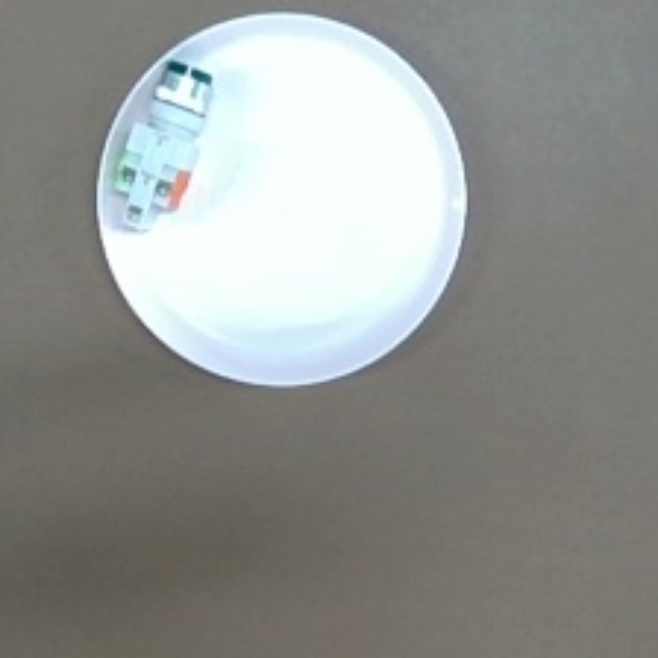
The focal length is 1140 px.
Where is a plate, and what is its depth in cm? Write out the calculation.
Position in the image: (309, 245)
Opposite edges: (282, 16), (282, 386)
Span in pixels = 386 - 16 = 370 px
Physical span ≈ 18.6 cm
Depth = focal length × physical span / span in pixels = 1140 × 18.6 / 370 = 57.3 cm
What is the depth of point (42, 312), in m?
0.60
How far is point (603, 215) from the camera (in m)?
0.58
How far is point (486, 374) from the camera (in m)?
0.60
